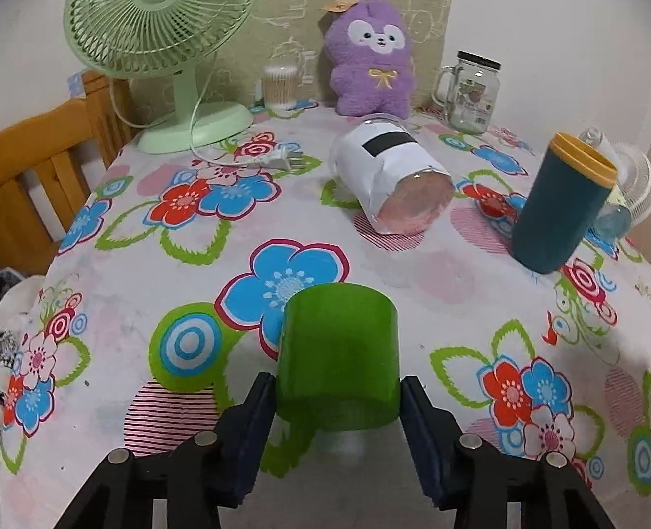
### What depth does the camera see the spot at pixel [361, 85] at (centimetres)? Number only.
39.9

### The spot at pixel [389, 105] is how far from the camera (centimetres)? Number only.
42.4

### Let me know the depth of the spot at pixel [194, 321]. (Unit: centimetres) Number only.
16.3

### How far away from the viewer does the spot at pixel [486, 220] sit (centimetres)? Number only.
25.0

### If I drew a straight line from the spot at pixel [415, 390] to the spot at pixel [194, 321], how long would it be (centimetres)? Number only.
12.7

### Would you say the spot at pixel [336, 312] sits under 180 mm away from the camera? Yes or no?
Yes.

